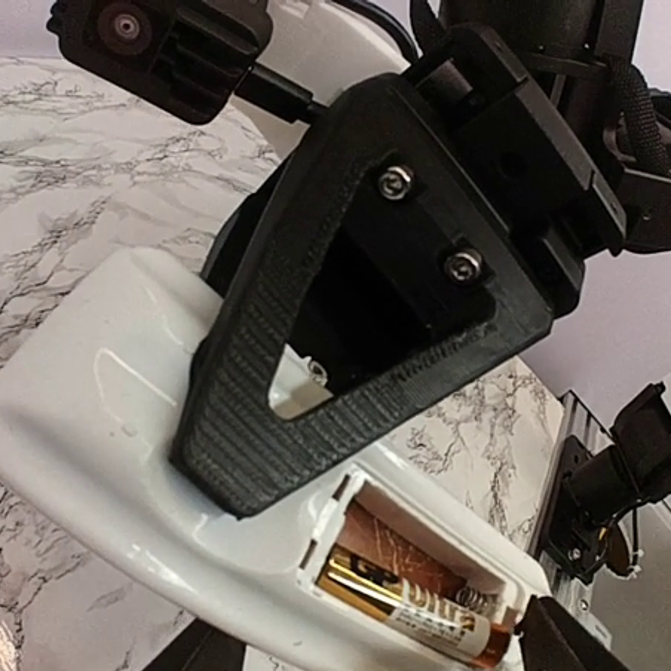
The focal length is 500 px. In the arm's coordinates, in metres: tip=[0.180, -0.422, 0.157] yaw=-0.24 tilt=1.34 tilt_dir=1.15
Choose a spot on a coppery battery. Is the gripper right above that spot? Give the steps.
Coppery battery: at (383, 594)
Going straight down, the gripper lands at: (382, 627)
Offset right in the picture ~ -0.008 m
Offset up in the picture ~ 0.001 m
Picture right, in the arm's axes = (cos(yaw), sin(yaw)) = (cos(-0.24), sin(-0.24)) = (0.971, -0.238)
Picture up, in the arm's axes = (-sin(yaw), cos(yaw)) = (0.238, 0.971)
Move = offset right * picture right + offset up * picture up = -0.008 * (0.971, -0.238) + 0.001 * (0.238, 0.971) = (-0.008, 0.003) m
Target = tip + move = (0.180, -0.422) + (-0.008, 0.003) = (0.172, -0.419) m
Distance to move = sqrt((-0.008)**2 + 0.003**2) = 0.009 m
Lined up (within 0.02 m)? 0.009 < 0.02, so yes
